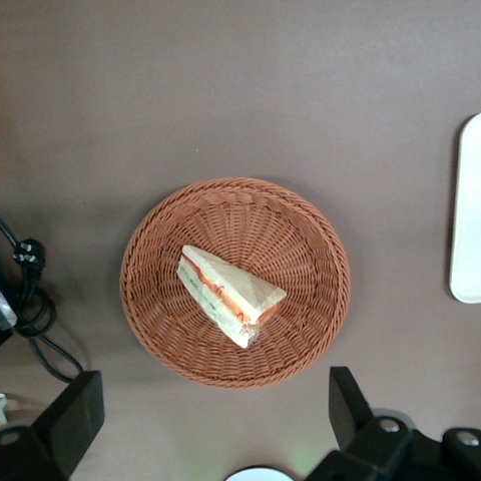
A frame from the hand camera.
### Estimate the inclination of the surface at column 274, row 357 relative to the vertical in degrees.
33 deg.

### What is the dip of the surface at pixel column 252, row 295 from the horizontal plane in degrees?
86 deg.

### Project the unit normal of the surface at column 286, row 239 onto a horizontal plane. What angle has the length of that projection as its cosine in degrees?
83 deg.

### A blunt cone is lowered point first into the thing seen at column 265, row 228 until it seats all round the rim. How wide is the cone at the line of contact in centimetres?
27.2cm.

